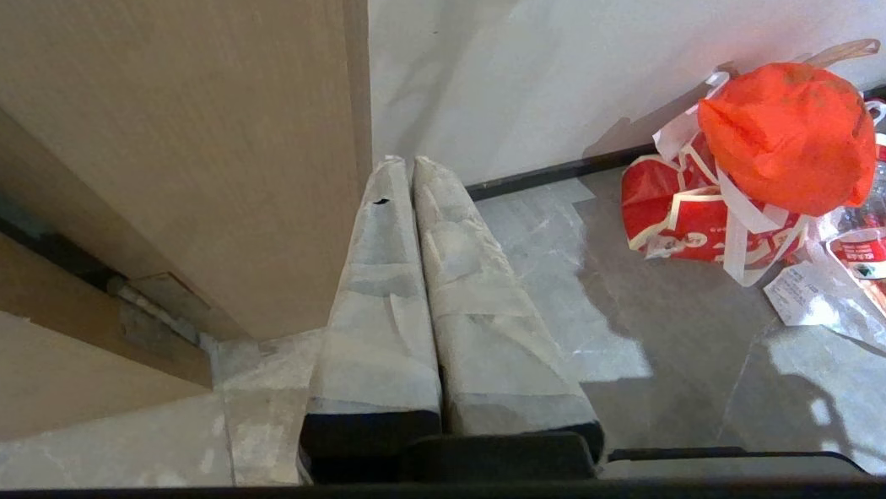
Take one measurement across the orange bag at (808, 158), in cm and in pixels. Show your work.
Real size ~ 19.5 cm
Endpoints: (783, 62), (823, 213)
Size in the image = sqrt((823 - 783)**2 + (213 - 62)**2) = 156 px
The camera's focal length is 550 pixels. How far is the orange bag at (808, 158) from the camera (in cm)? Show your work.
Distance from the camera = focal length * real size / size in the image = 550 * 19.5 / 156 = 68.8 cm
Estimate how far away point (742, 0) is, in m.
0.615
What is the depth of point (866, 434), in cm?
77.1
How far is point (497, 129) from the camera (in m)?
0.760
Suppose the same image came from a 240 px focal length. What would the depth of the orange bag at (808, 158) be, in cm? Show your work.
Distance from the camera = focal length * real size / size in the image = 240 * 19.5 / 156 = 30.0 cm
